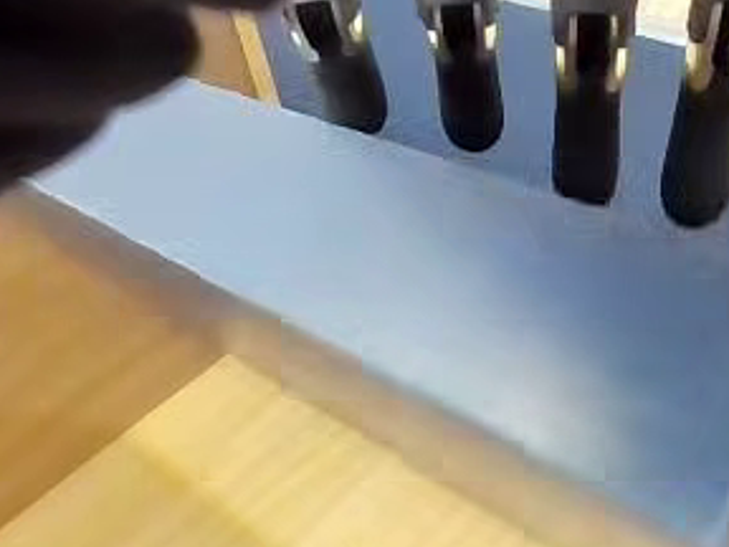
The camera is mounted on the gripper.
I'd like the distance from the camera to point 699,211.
Approx. 14.8 cm.

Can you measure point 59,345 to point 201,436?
Approx. 8.6 cm.

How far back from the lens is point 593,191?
Approx. 17.1 cm.

